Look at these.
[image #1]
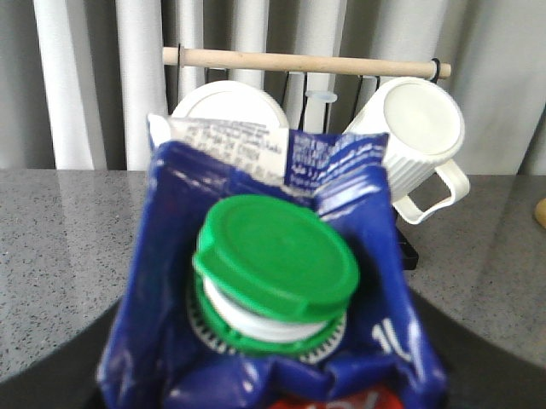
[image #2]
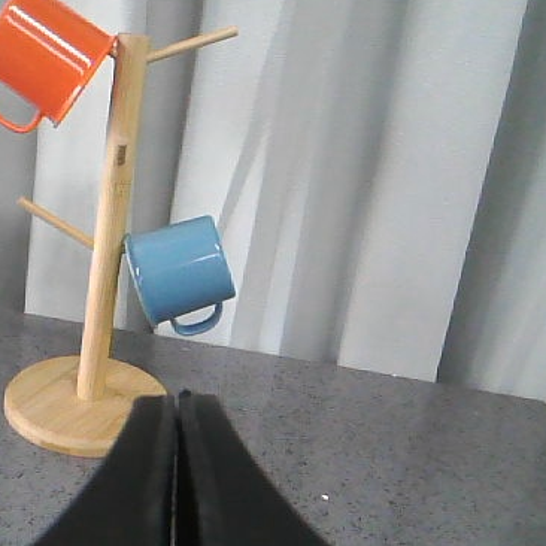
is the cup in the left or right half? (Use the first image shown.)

right

